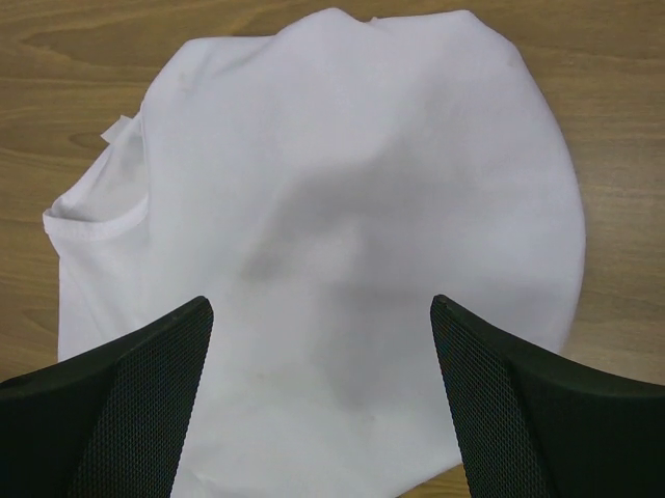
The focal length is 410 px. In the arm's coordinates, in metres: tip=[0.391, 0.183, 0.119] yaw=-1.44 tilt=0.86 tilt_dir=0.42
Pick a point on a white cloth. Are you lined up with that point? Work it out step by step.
White cloth: at (322, 175)
Where the gripper would land, going straight down: (366, 281)
Error right in the picture ≈ -0.017 m
Error up in the picture ≈ 0.053 m
Picture right, in the arm's axes = (cos(yaw), sin(yaw)) = (cos(-1.44), sin(-1.44)) = (0.130, -0.991)
Picture up, in the arm's axes = (-sin(yaw), cos(yaw)) = (0.991, 0.130)
Move = error right · picture right + error up · picture up = -0.017 · (0.130, -0.991) + 0.053 · (0.991, 0.130) = (0.050, 0.024) m
Goal = tip + move = (0.391, 0.183) + (0.050, 0.024) = (0.441, 0.207) m
Distance to move = √(0.050² + 0.024²) = 0.055 m
Lined up (within 0.02 m)? 0.055 ≥ 0.02, so no
